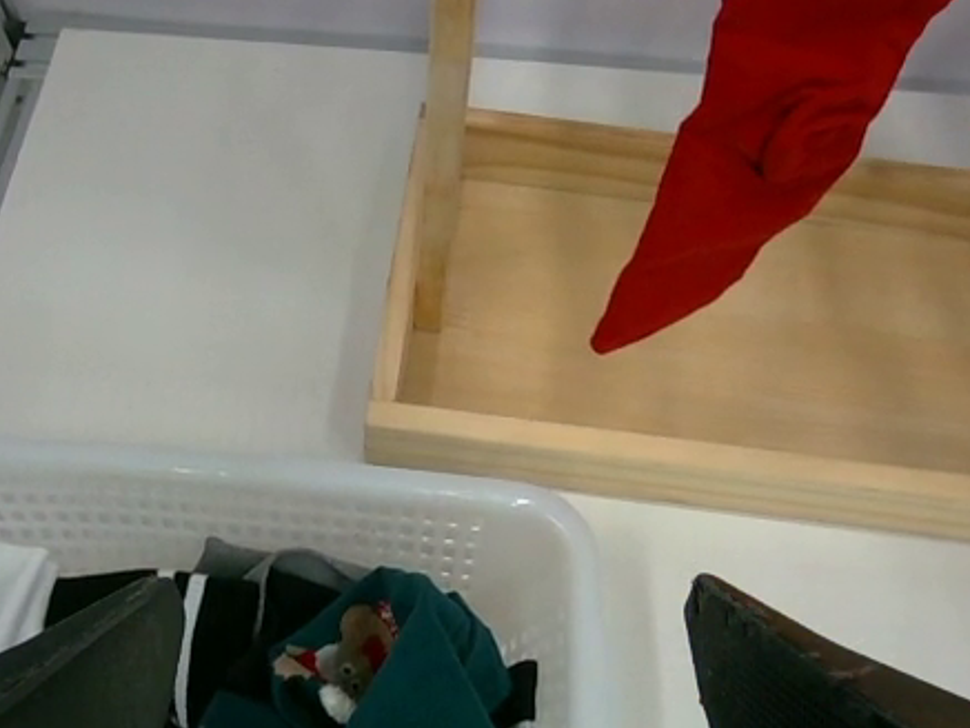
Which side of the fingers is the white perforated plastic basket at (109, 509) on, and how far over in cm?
14.7cm left.

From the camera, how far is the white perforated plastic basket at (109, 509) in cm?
40.3cm.

